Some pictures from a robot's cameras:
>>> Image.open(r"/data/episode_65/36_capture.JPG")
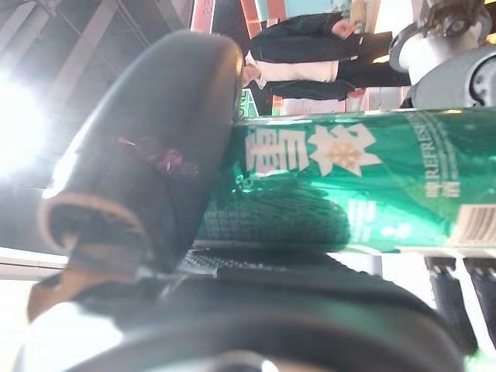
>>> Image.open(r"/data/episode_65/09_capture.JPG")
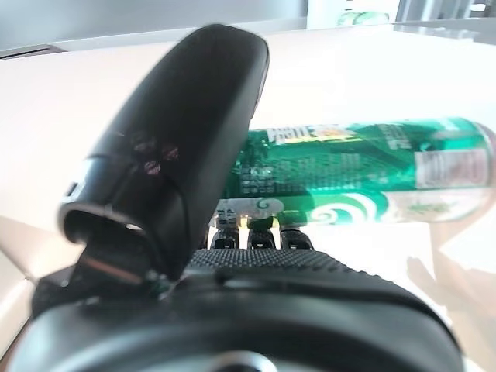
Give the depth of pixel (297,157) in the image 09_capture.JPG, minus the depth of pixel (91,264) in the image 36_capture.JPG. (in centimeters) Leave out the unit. 6.6
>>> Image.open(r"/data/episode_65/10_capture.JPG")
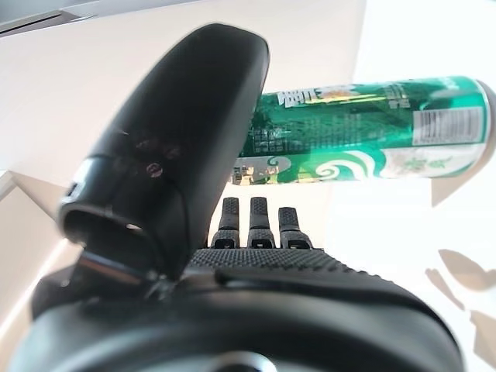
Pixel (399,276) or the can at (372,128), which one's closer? can at (372,128)
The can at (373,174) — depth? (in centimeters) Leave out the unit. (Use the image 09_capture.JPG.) 11.2
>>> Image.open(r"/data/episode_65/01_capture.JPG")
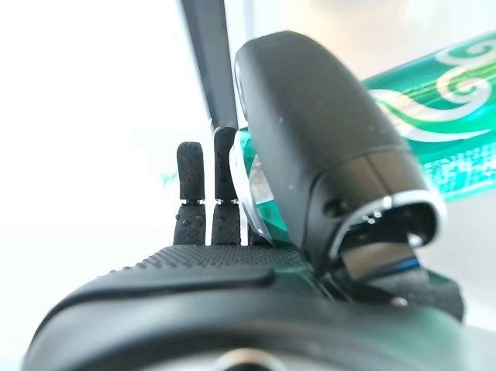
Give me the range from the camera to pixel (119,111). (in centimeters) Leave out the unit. 37.3
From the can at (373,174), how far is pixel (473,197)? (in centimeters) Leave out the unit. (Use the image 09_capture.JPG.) 5.5
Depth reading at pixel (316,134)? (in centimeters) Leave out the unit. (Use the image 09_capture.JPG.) 11.9
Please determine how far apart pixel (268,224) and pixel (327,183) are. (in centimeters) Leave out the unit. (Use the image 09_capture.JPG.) 3.5
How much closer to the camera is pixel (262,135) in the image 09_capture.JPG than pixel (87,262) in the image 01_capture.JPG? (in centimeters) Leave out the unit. 26.8
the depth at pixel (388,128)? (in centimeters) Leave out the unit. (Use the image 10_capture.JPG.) 12.9
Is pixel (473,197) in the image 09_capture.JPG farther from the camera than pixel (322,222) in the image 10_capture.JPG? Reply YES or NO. NO
